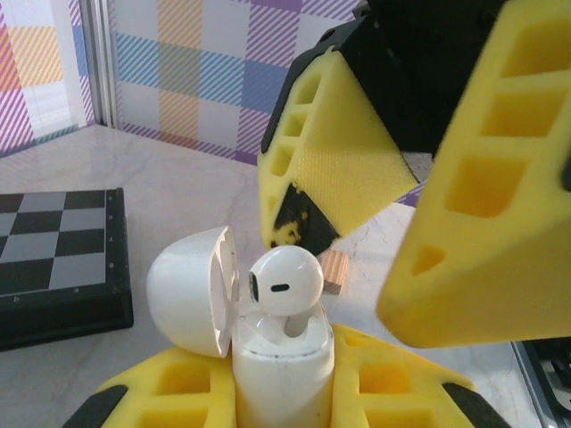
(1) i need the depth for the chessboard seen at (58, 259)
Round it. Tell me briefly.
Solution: Looks like 30 centimetres.
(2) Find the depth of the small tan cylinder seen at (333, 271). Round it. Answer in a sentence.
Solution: The depth is 39 centimetres.
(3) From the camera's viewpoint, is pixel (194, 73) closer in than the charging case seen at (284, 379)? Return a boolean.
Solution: False
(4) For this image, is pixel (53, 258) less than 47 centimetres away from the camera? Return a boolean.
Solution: True
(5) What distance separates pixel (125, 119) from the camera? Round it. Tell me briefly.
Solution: Approximately 76 centimetres.
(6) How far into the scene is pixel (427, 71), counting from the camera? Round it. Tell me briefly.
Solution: Maybe 11 centimetres.
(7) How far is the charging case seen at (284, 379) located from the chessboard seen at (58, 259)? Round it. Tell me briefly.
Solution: About 31 centimetres, straight-line.
